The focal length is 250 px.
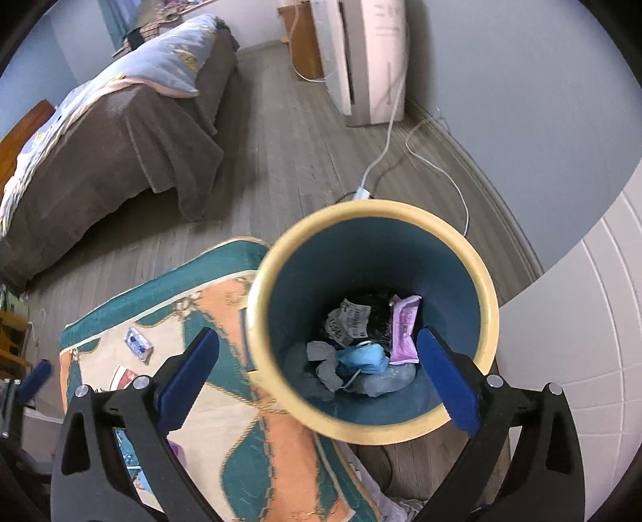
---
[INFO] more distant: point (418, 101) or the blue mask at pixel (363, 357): point (418, 101)
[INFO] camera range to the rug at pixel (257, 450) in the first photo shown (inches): 7.6
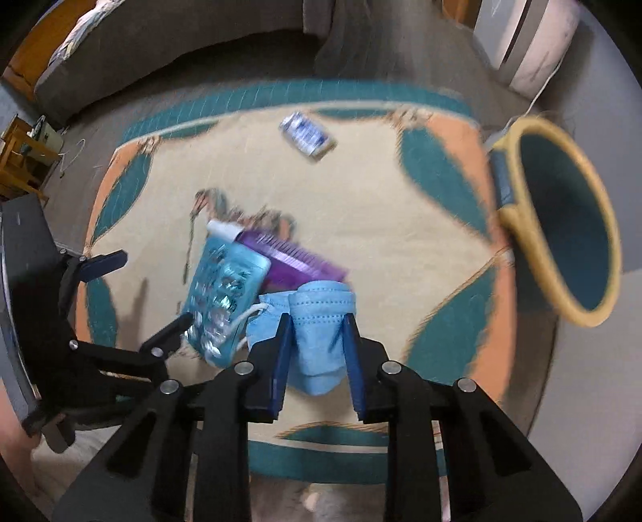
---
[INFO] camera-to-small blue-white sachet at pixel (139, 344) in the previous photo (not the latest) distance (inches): 10.4
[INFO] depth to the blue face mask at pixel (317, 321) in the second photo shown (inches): 4.4
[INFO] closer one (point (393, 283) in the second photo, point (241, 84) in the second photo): point (393, 283) in the second photo
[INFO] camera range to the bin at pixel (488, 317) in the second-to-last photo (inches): 8.0
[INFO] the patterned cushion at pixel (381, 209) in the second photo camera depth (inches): 8.0
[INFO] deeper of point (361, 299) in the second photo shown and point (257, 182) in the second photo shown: point (257, 182) in the second photo shown
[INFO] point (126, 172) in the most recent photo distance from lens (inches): 9.7
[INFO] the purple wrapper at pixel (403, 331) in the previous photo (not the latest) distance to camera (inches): 14.3
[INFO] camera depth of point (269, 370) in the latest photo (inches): 2.9
